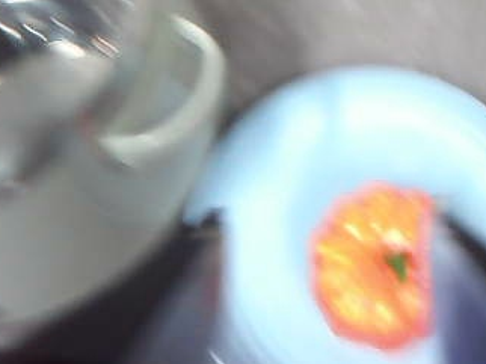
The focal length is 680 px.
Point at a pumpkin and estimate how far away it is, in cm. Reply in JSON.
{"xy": [375, 260], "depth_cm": 32.1}
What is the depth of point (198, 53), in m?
0.322
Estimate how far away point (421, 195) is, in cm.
34.1
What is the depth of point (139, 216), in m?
0.345
